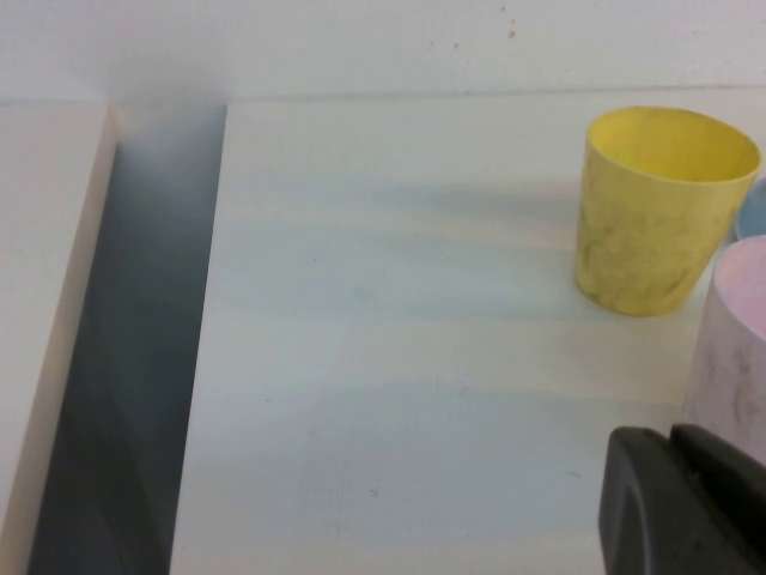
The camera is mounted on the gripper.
Query: Length of the cup near (674, 161) (longest side)?
Result: about 10.5 cm
Query: the depth at the cup near (674, 161)?
Result: about 37.6 cm
